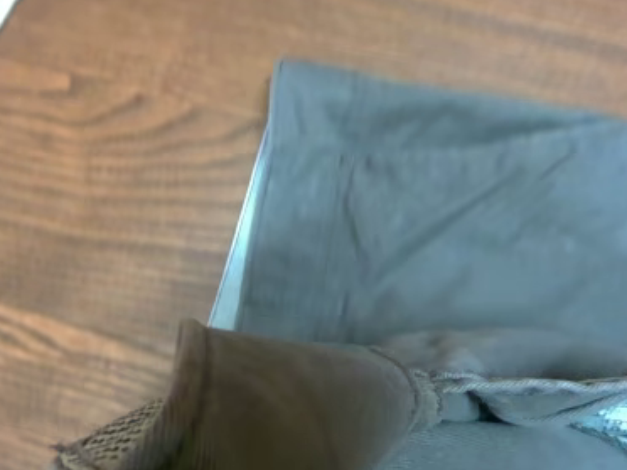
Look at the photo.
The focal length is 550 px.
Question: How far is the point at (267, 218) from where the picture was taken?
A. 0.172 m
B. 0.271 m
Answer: B

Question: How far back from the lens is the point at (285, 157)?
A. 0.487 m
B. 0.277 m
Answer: B

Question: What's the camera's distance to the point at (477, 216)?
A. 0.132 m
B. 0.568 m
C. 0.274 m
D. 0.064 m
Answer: C

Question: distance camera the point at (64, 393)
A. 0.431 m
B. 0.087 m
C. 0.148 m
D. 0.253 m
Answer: D

